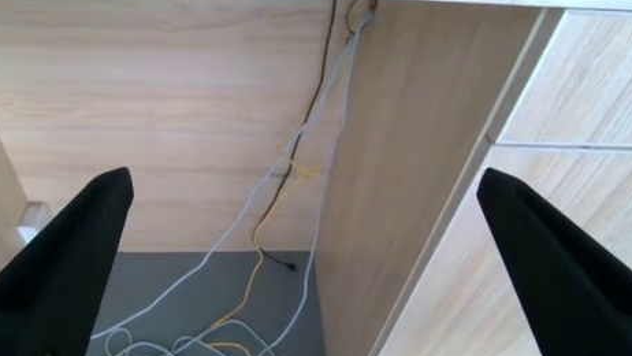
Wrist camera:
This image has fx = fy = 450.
If you measured from the camera, would the spot at pixel (437, 225) or the spot at pixel (379, 222) be closer?
Options: the spot at pixel (437, 225) | the spot at pixel (379, 222)
the spot at pixel (437, 225)
If you measured from the camera, would the spot at pixel (253, 293) or the spot at pixel (344, 355) be closer?
Options: the spot at pixel (344, 355) | the spot at pixel (253, 293)
the spot at pixel (344, 355)
If you measured from the camera, would the spot at pixel (446, 134) or the spot at pixel (18, 77) be closer?
Options: the spot at pixel (18, 77) | the spot at pixel (446, 134)
the spot at pixel (446, 134)
If you measured straight from the spot at pixel (379, 222) to the spot at pixel (437, 225) with a ruler, what would you get?
Options: 0.328 m | 0.208 m | 0.132 m | 0.517 m
0.208 m
